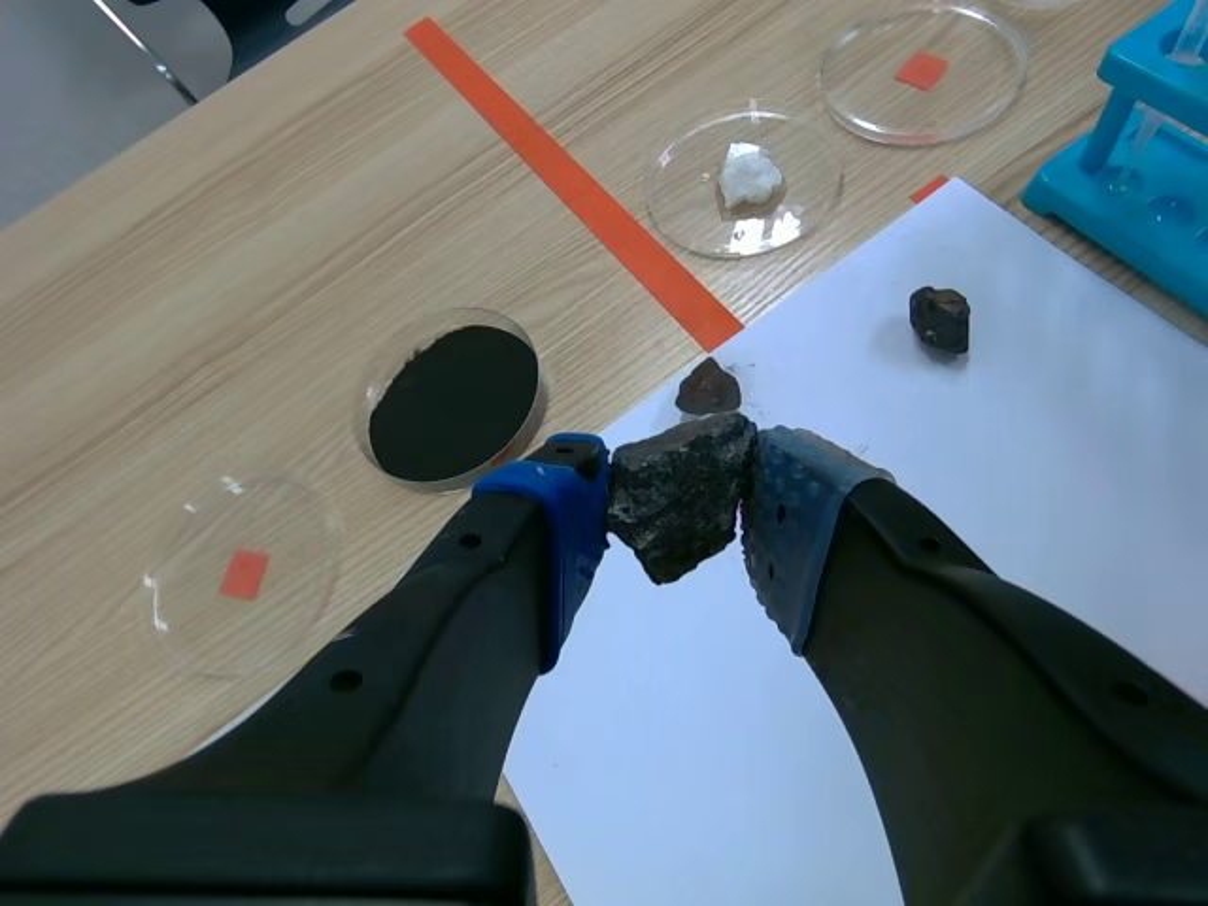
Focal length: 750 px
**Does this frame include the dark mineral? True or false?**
True.

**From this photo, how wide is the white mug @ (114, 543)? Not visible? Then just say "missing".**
missing

